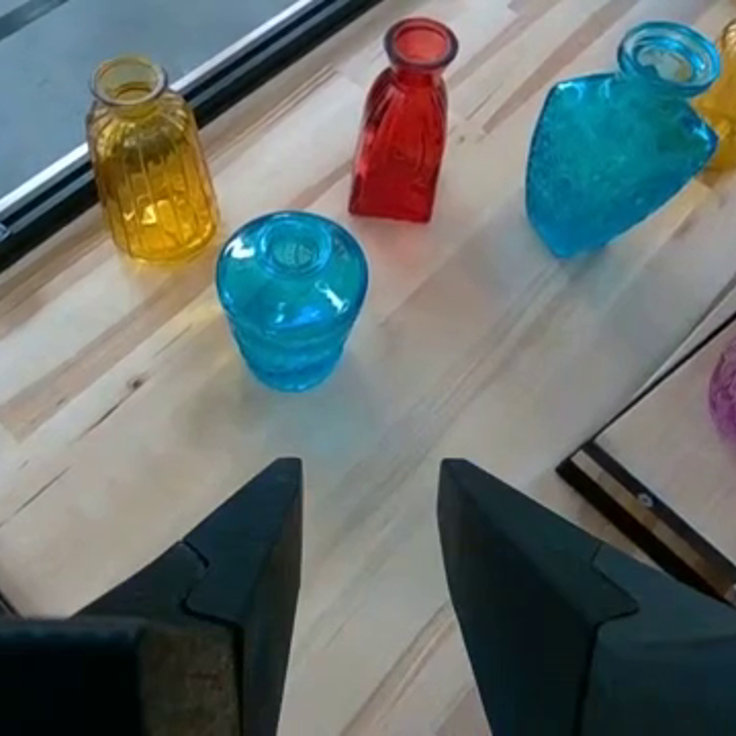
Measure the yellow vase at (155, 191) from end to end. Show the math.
Real span ≈ 11.1 cm
Endpoints: (122, 59), (173, 263)
Span in the image = √((173 - 122)² + (263 - 59)²) = 210 px
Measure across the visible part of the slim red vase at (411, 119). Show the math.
Real span ≈ 4.5 cm
Endpoints: (366, 112), (446, 125)
Span in the image = √((446 - 366)² + (125 - 112)²) = 81 px
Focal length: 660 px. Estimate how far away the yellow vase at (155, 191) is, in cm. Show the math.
Depth = focal length · real span / span in the image = 660 · 11.1 / 210 = 34.9 cm
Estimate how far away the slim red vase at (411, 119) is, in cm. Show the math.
Depth = focal length · real span / span in the image = 660 · 4.5 / 81 = 36.7 cm
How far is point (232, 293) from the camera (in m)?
0.294
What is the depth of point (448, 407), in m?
0.362
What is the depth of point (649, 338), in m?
0.385
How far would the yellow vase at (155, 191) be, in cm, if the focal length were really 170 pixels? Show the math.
Depth = focal length · real span / span in the image = 170 · 11.1 / 210 = 9.0 cm
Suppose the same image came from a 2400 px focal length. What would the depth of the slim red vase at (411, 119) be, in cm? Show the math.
Depth = focal length · real span / span in the image = 2400 · 4.5 / 81 = 133.3 cm
